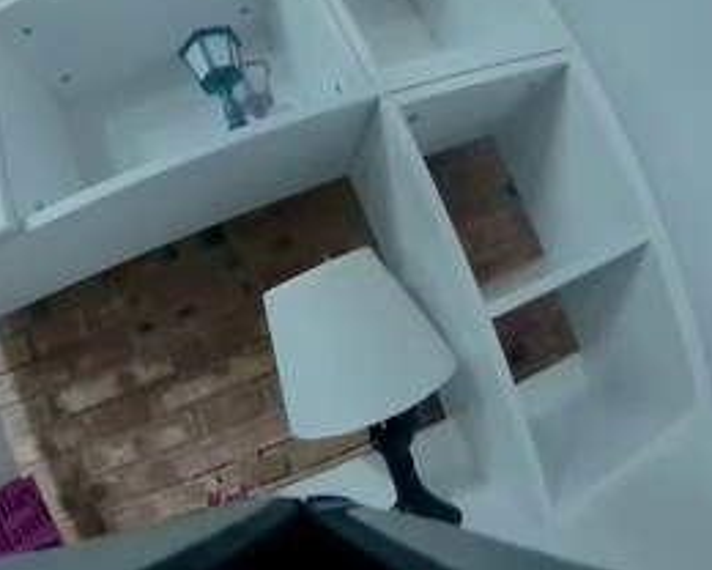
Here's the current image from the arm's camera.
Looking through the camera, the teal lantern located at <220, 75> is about 45.7 centimeters away.
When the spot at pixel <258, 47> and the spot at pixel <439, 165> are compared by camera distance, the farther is the spot at pixel <439, 165>.
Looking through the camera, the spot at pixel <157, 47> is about 58.8 centimeters away.
